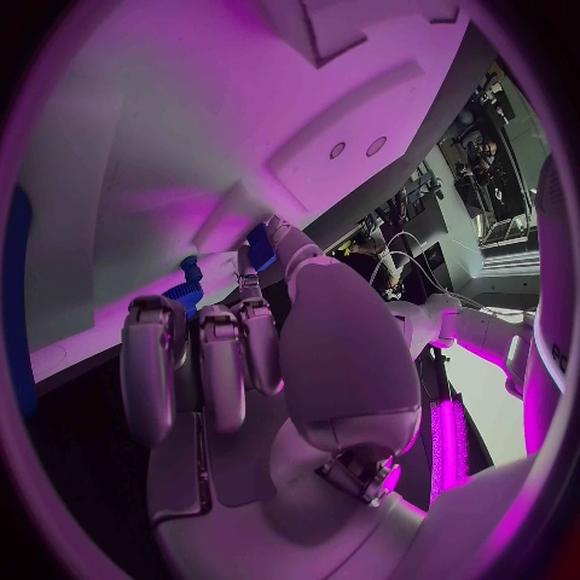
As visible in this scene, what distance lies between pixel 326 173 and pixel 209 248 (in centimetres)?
9.8

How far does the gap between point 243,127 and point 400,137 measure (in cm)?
15.3

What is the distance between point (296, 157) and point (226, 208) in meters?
0.046

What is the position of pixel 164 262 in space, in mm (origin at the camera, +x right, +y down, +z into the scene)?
(-85, -15, 96)

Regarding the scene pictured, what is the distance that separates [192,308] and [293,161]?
151 millimetres

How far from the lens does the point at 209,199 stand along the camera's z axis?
0.259 feet

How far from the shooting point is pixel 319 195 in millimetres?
142

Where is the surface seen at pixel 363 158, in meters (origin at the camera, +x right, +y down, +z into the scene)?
(0.069, -0.093, 0.118)

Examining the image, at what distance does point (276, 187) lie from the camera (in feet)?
0.342

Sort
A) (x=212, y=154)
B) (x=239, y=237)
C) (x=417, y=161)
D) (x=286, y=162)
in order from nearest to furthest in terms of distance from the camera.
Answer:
(x=212, y=154) < (x=286, y=162) < (x=239, y=237) < (x=417, y=161)

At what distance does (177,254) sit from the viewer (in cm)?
9.9

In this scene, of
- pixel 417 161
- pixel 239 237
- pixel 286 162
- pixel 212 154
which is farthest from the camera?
pixel 417 161

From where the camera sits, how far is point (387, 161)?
0.500 ft

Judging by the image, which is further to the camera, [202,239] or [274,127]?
[202,239]

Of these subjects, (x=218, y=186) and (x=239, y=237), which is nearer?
(x=218, y=186)

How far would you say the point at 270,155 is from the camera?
0.253 ft

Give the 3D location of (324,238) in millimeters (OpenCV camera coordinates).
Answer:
(101, -107, 413)

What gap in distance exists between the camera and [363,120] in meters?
0.071

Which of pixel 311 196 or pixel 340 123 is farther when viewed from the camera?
pixel 311 196

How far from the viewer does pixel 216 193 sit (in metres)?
0.078

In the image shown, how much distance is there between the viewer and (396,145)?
0.124 m

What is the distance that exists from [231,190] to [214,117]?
40mm

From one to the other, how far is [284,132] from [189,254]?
94mm
